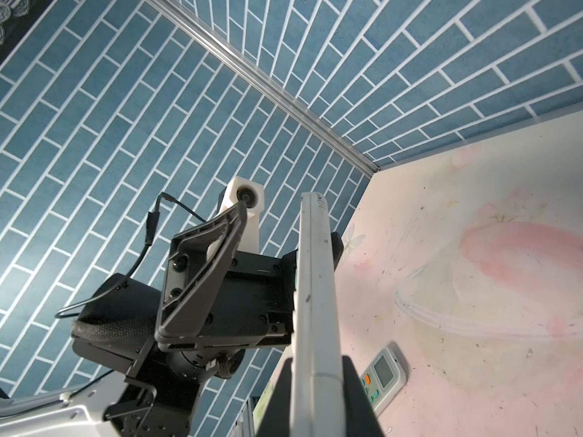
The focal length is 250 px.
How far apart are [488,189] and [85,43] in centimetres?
86.3

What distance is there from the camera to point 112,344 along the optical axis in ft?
0.721

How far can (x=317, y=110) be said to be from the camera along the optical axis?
2.263 feet

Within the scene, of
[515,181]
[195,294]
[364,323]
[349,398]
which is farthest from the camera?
[364,323]

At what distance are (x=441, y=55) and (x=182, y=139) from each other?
1.927ft

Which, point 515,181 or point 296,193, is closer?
point 515,181

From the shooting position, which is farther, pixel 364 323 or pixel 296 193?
pixel 296 193

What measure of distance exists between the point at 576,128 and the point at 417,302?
0.281 meters

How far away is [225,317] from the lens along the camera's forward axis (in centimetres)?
17.6

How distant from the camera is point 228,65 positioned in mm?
689

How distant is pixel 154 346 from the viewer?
234mm

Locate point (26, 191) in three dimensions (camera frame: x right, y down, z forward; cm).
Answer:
(-56.6, -5.3, 59.4)

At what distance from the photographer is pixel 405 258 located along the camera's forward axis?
1.382ft

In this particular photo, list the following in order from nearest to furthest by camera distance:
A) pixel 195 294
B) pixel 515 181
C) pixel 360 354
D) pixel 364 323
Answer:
1. pixel 195 294
2. pixel 515 181
3. pixel 360 354
4. pixel 364 323

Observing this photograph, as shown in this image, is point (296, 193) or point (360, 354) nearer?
point (360, 354)

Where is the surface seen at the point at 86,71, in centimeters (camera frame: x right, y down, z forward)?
(-45.7, -30.8, 62.0)

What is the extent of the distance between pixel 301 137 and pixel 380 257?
41.8cm

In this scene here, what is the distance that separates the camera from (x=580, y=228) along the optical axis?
0.716 feet

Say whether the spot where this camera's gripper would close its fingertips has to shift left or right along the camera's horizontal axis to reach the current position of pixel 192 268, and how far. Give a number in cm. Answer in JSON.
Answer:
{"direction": "left", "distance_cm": 7.5}

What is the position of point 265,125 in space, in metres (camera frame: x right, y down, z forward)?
(-0.068, -0.243, 0.714)

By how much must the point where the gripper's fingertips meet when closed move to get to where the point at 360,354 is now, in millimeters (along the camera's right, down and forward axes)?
(109, 163, 309)

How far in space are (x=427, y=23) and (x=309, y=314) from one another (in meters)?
0.424

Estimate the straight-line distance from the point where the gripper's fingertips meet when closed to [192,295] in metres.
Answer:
0.085

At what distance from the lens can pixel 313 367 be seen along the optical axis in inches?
2.87

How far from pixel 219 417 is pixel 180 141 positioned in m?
0.698

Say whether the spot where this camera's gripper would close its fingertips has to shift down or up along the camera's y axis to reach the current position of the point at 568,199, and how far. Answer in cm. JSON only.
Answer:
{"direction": "up", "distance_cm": 7.5}

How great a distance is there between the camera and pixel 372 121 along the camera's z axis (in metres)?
0.592
